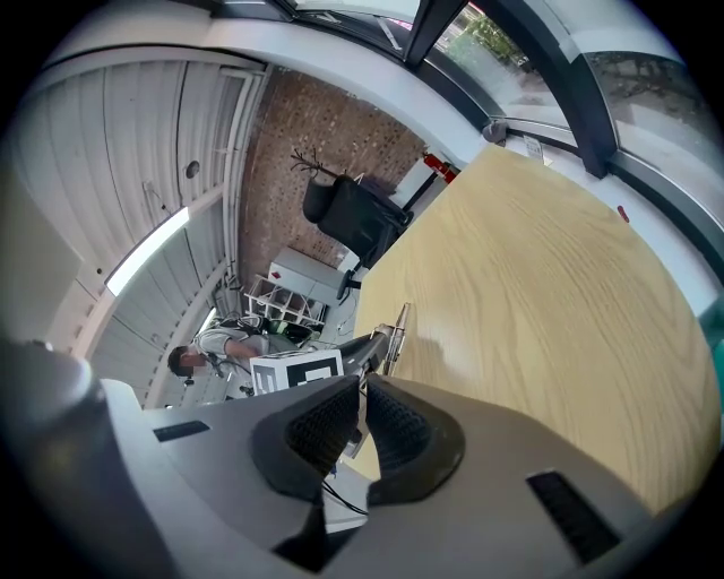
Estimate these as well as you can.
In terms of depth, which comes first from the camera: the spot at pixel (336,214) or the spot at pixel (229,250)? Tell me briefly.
The nearer one is the spot at pixel (336,214).

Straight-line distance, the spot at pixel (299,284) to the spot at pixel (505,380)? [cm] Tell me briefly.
Roughly 327.9 cm.

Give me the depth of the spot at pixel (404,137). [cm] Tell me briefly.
Around 172.5 cm.

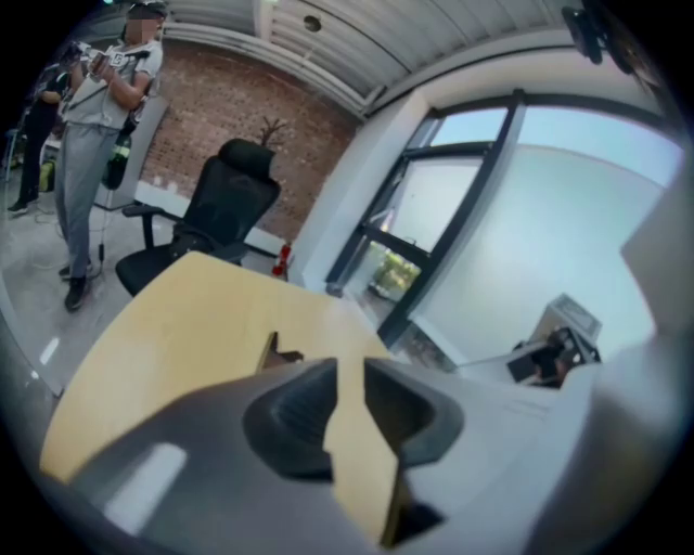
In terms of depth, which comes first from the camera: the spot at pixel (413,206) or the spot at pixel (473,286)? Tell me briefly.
The nearer one is the spot at pixel (473,286).

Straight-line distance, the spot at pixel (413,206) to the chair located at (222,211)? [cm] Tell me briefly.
Roughly 132.7 cm.

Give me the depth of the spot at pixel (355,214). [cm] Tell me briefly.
Around 148.8 cm.

